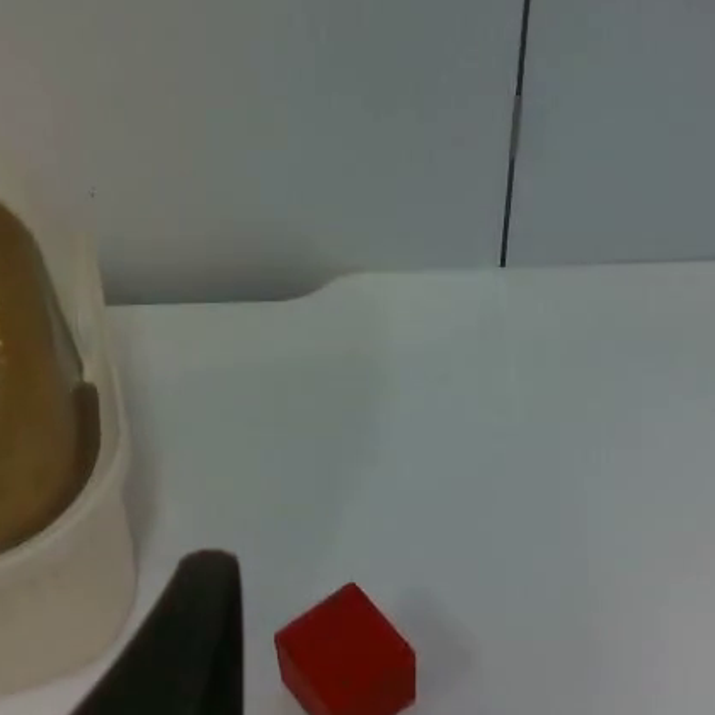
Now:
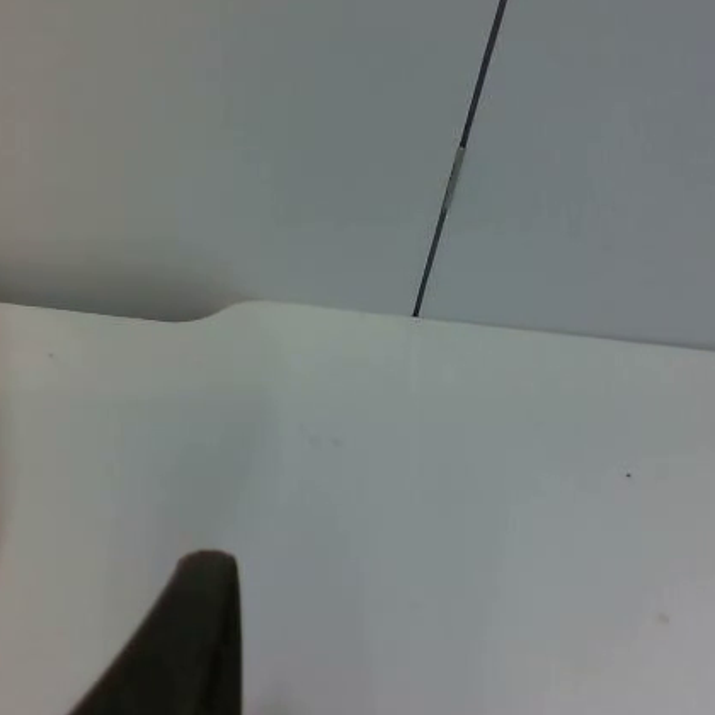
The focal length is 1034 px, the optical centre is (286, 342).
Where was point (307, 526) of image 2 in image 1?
[426, 455]
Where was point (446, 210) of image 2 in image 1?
[515, 159]
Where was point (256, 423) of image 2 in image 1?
[368, 375]
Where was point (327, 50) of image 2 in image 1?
[385, 28]
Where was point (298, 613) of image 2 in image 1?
[428, 526]
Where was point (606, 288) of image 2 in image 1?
[678, 212]
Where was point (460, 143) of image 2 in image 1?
[517, 94]
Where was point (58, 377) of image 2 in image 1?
[189, 359]
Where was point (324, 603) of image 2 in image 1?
[450, 516]
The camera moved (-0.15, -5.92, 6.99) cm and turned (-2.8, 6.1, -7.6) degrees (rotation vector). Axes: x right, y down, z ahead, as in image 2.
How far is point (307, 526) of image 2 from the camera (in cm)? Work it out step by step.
In image 1: (426, 455)
Lens distortion: small
Corrected for the turn = (426, 455) rotated by (2.8, -6.1, 7.6) degrees = (302, 414)
Parallax in y = 414 - 526 = -112 px
Pixels from centre = 414 - 342 = 72 px
Depth = (focal length * move down - pixels from centre * move ahead) / parallax = (1034 * (-5.92) - 72 * 6.99) / (-112) = (-6121.28 - 503.28) / (-112) = -6624.56 / (-112) = 59.1 cm
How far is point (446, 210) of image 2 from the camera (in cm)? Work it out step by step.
In image 1: (515, 159)
Lens distortion: small
Corrected for the turn = (515, 159) rotated by (2.8, -6.1, 7.6) degrees = (429, 135)
Parallax in y = 135 - 210 = -75 px
Pixels from centre = 135 - 342 = -207 px
Depth = (focal length * move down - pixels from centre * move ahead) / parallax = (1034 * (-5.92) - (-207) * 6.99) / (-75) = (-6121.28 - (-1446.93)) / (-75) = -4674.35 / (-75) = 62.3 cm
